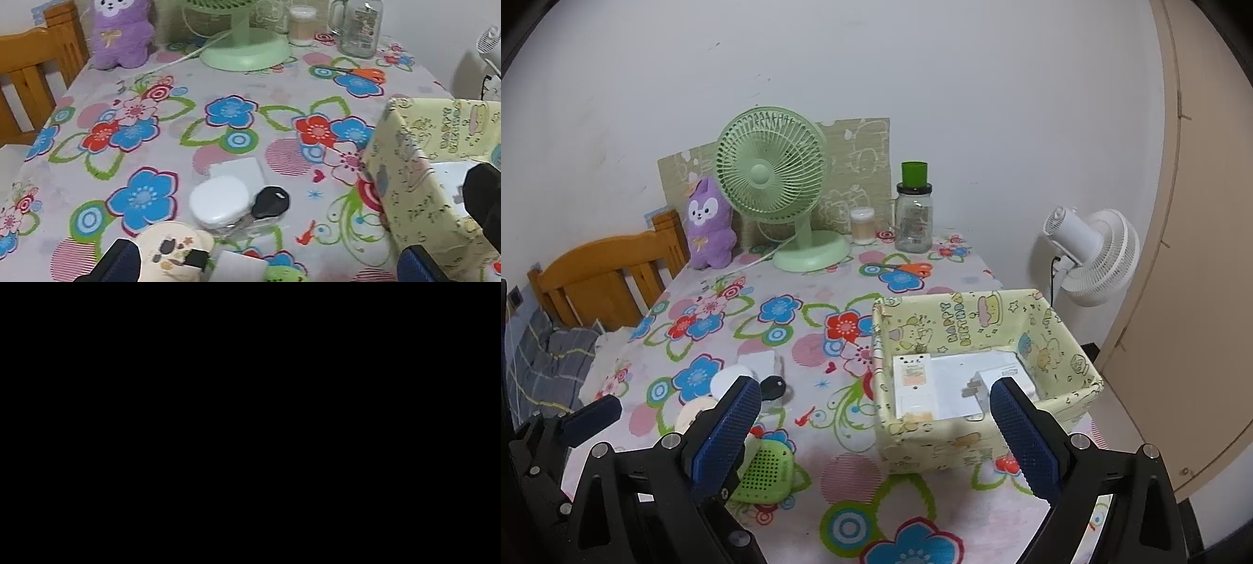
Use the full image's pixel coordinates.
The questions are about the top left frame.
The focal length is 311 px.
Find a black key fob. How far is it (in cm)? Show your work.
Location: (271, 202)
Edges: (266, 186), (271, 218)
Span in pixels = sqrt((271 - 266)**2 + (218 - 186)**2) = 32 px
Real span ~ 3.0 cm
Distance = focal length * real span / span in pixels = 311 * 3.0 / 32 = 29.2 cm
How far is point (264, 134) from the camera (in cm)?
39.8
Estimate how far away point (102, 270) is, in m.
0.083
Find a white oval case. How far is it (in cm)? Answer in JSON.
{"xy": [220, 202], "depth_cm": 25.8}
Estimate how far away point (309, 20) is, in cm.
57.3
